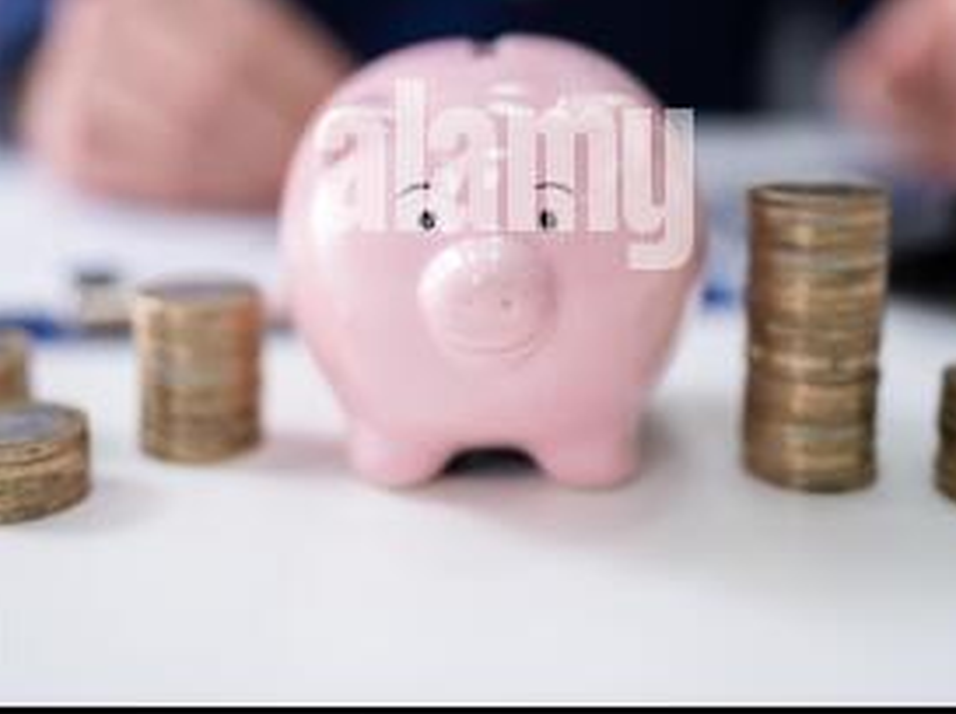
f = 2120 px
need width of the stack of coin near (x=814, y=334)
A. 0.046 m
B. 0.022 m
=> B.
How far does the stack of coin near (x=814, y=334) extend at its longest?
A. 0.299 m
B. 0.167 m
C. 0.052 m
D. 0.093 m
=> C.
Would the pink piggy bank go between two walls 0.1 m apart?
A. Yes
B. No
=> A.
